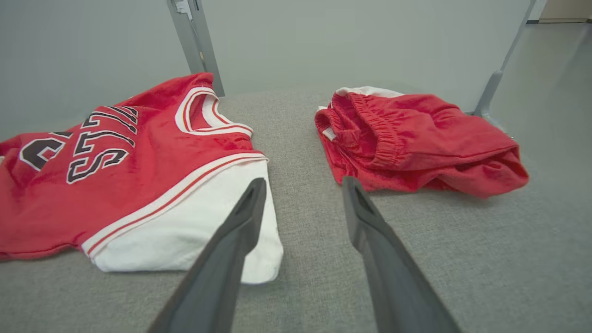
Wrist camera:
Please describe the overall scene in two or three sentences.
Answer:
A red and white sports jersey lies on the left of a grey, fabric-like surface, and a crumpled red garment with some white lies on the right. Pale panels and metal supports stand behind and beside them. Two dark gripper fingers extend into the view from the bottom.
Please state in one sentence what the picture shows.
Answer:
The picture shows two red and white garments lying on a grey surface in front of a pair of dark gripper fingers.
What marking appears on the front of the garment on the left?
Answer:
Black lettering with white outlines
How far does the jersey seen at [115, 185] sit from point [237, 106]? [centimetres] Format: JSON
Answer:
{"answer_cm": 20.0}
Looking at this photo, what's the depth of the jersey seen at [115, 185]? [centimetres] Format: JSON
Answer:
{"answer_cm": 21.5}
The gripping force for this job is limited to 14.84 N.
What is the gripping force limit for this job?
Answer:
The gripping force limit is 14.84 N.
